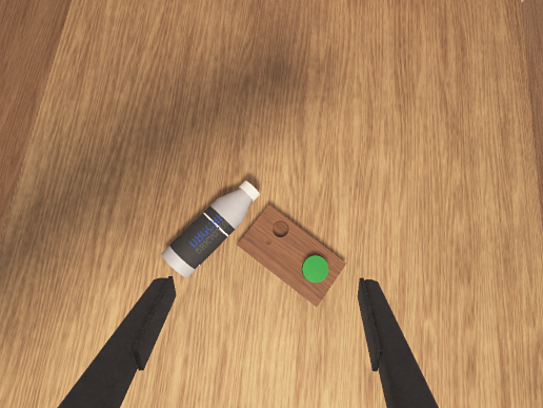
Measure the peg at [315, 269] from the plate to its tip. 1.3 cm
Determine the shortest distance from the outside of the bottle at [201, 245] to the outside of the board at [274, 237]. 1.4 cm
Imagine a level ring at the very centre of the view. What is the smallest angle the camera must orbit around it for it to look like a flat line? 80 degrees
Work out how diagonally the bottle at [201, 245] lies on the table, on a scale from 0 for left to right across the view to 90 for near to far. 47 degrees
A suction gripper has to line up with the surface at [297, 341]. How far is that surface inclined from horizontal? 0 degrees
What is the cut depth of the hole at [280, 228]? 1.1 cm
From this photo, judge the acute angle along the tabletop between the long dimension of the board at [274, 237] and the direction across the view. 38 degrees
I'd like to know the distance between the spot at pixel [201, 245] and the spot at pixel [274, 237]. 10.2 cm
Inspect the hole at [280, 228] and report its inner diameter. 2.4 cm
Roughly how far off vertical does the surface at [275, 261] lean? 90 degrees
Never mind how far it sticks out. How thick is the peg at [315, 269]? 3.7 cm
